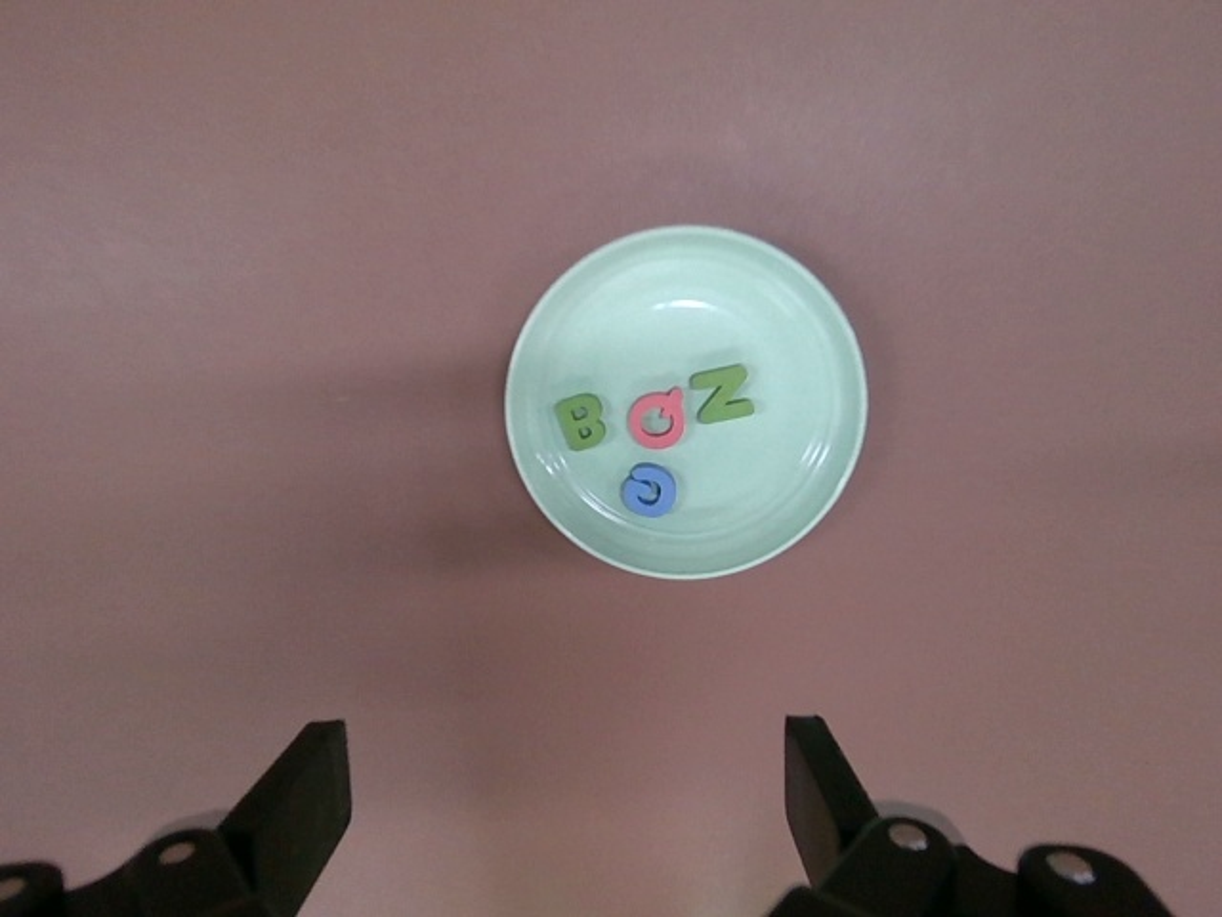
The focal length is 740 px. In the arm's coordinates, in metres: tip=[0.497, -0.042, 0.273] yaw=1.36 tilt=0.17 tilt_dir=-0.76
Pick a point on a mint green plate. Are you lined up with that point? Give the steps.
Mint green plate: at (684, 390)
Where the gripper would land: (634, 441)
Gap right in the picture ≈ 0.028 m
Gap up in the picture ≈ 0.030 m
Picture right, in the arm's axes = (cos(yaw), sin(yaw)) = (cos(1.36), sin(1.36)) = (0.209, 0.978)
Picture up, in the arm's axes = (-sin(yaw), cos(yaw)) = (-0.978, 0.209)
Move = gap right × picture right + gap up × picture up = 0.028 × (0.209, 0.978) + 0.030 × (-0.978, 0.209) = (-0.023, 0.034) m
Goal = tip + move = (0.497, -0.042) + (-0.023, 0.034) = (0.474, -0.008) m
Distance to move = √((-0.023)² + 0.034²) = 0.041 m
Lined up (within 0.02 m)? 0.041 ≥ 0.02, so no
